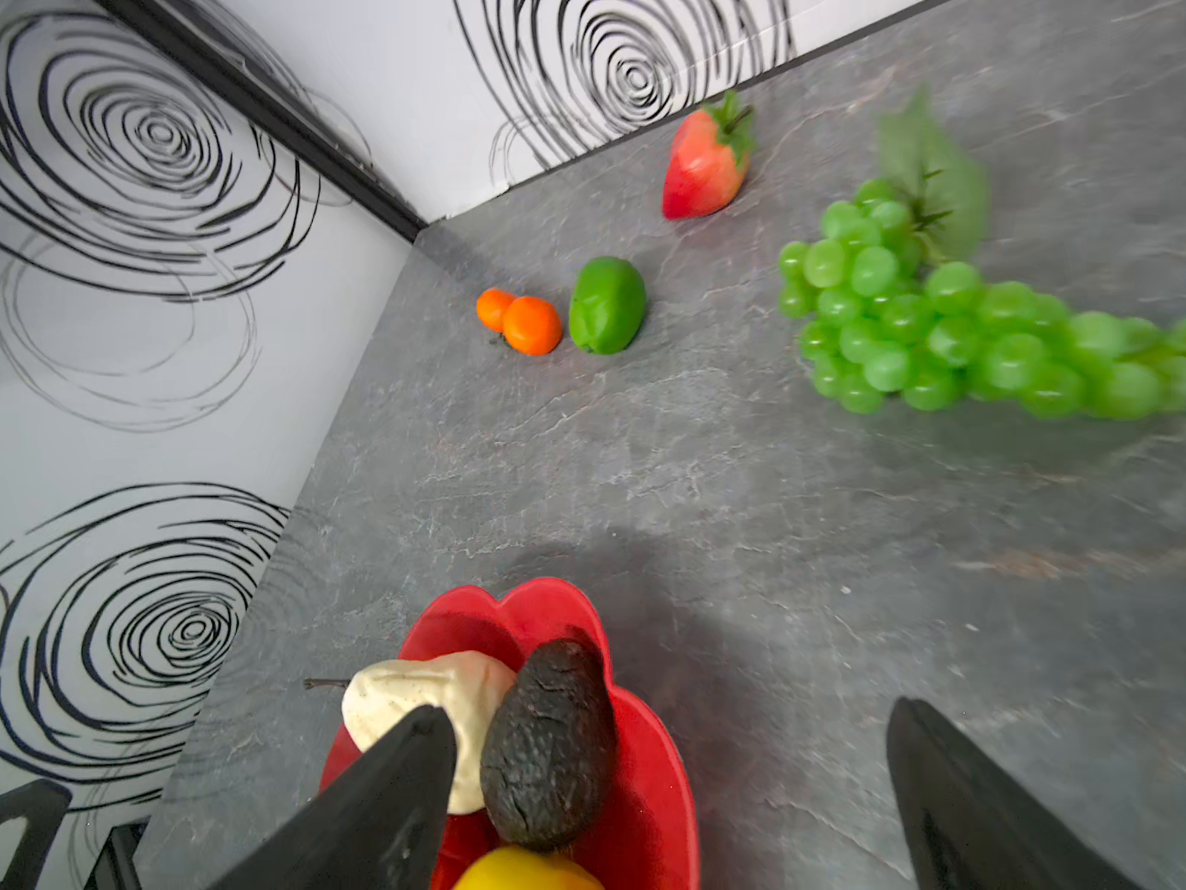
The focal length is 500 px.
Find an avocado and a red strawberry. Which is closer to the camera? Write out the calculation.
Avocado: pixel (548, 749), depth ≈ 20.4 cm
Red strawberry: pixel (711, 153), depth ≈ 31.6 cm
Comparison: 20.4 < 31.6
Closer: avocado
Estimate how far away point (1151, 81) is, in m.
0.224
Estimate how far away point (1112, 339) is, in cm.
16.1
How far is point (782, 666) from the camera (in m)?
0.217
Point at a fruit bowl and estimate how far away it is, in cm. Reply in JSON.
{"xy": [637, 848], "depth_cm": 21.5}
